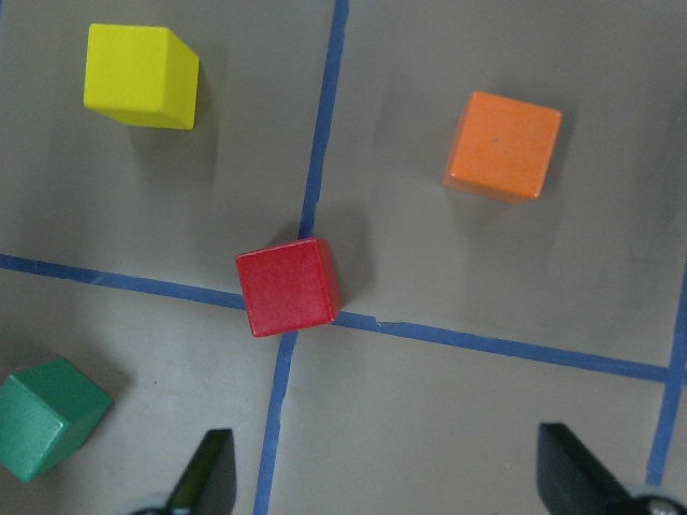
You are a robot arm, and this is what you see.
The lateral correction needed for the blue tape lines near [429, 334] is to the right.
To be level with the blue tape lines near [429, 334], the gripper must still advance 6.3 inches.
